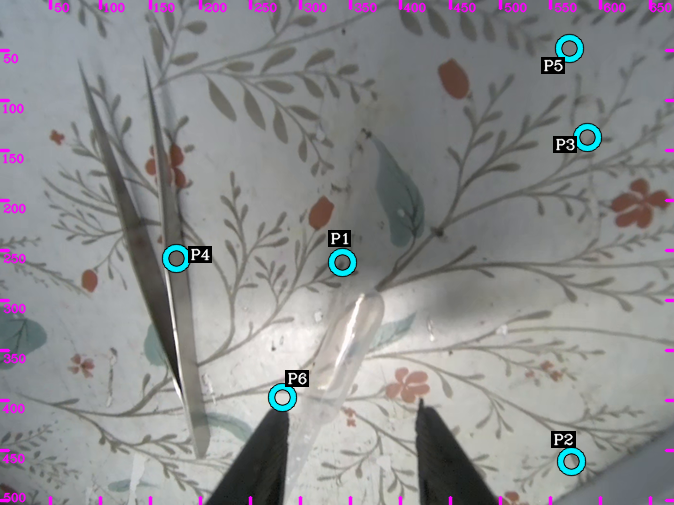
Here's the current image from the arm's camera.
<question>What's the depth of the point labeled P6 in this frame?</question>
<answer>129 mm</answer>
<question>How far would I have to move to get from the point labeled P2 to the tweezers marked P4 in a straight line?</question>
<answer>165 mm</answer>
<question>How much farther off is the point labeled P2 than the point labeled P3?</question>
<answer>43 mm</answer>
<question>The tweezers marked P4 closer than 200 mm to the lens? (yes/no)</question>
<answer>Yes</answer>
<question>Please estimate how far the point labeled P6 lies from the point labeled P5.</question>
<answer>138 mm</answer>
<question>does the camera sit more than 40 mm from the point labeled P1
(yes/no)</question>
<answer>Yes</answer>
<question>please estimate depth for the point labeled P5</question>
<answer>77 mm</answer>
